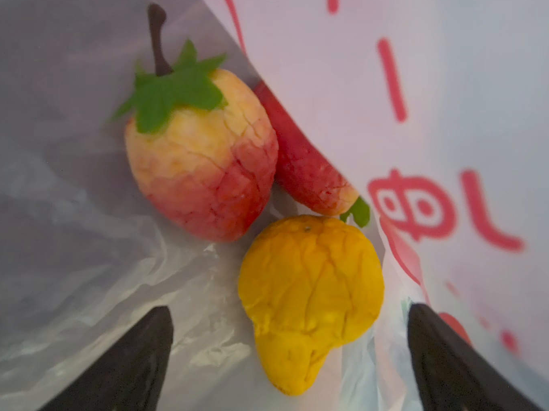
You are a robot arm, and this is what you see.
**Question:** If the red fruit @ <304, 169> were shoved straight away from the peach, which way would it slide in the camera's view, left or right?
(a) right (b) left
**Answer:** (a)

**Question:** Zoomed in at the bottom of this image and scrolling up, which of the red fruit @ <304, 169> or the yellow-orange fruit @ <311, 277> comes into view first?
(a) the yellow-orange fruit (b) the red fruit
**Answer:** (a)

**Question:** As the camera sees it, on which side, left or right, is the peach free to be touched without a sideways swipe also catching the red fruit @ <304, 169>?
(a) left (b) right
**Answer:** (a)

